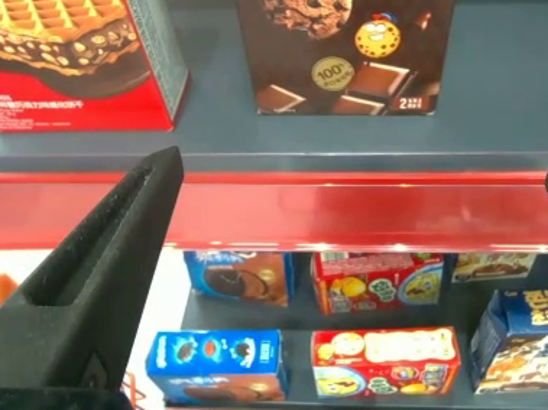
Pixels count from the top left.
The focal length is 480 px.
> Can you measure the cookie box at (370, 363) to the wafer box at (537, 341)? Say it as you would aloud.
six inches
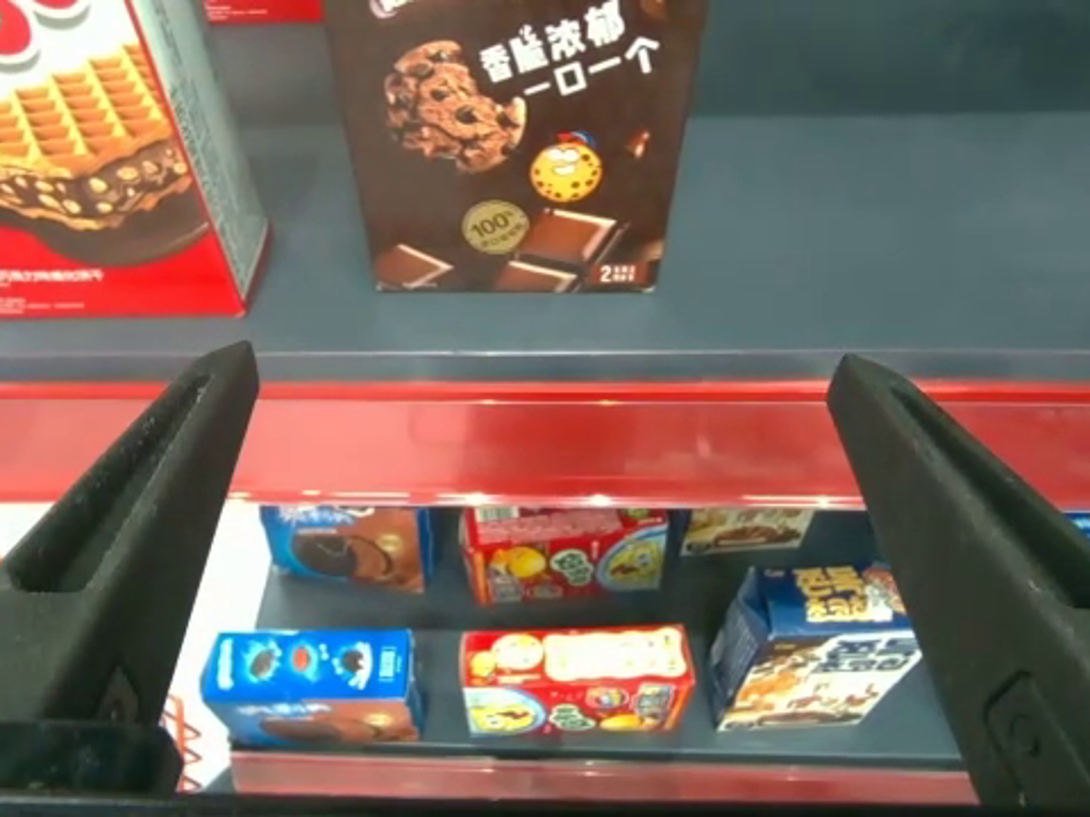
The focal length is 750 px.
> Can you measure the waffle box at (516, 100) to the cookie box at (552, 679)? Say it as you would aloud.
fifteen inches
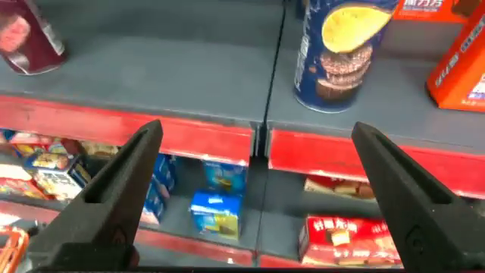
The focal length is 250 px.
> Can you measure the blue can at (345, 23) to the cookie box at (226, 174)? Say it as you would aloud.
seventeen inches
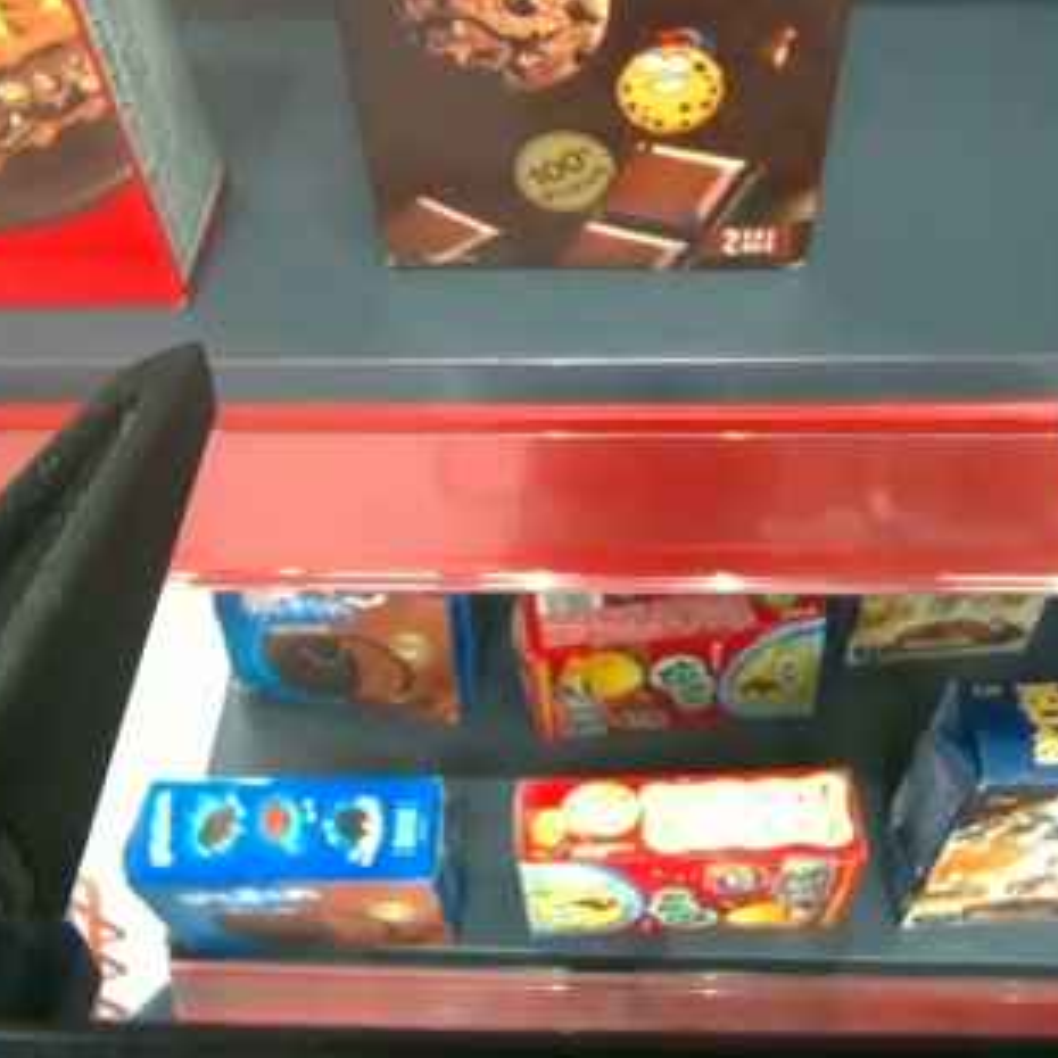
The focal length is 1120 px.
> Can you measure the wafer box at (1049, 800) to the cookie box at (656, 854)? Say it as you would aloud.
six inches
